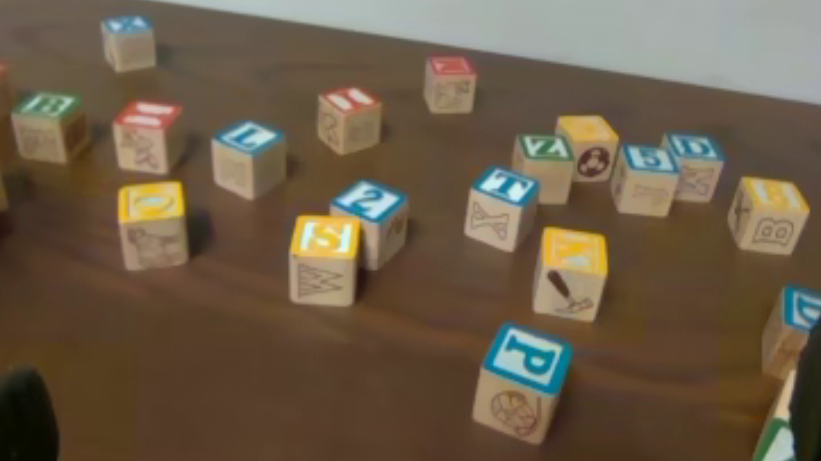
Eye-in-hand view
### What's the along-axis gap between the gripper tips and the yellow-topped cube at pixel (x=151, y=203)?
24.2 centimeters

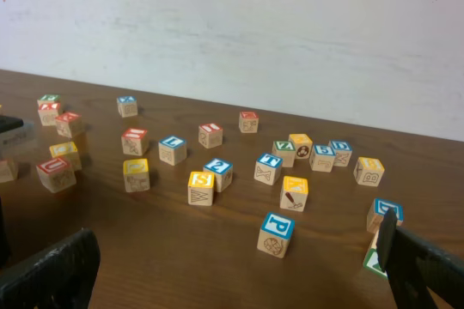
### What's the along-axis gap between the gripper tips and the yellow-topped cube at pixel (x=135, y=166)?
24.2 centimeters

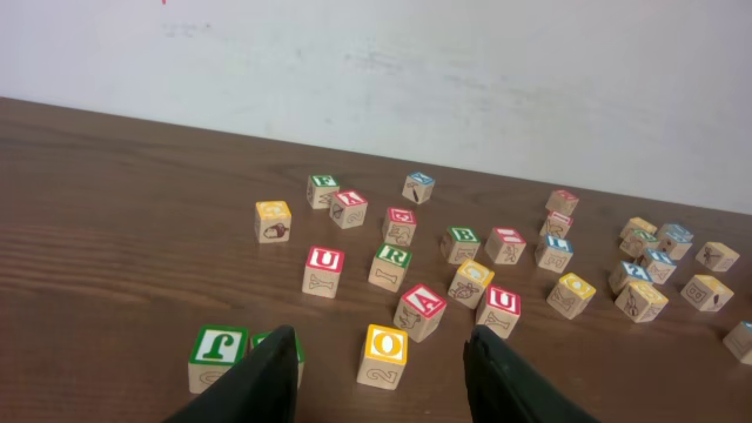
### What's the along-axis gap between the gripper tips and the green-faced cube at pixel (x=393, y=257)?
22.8 centimeters

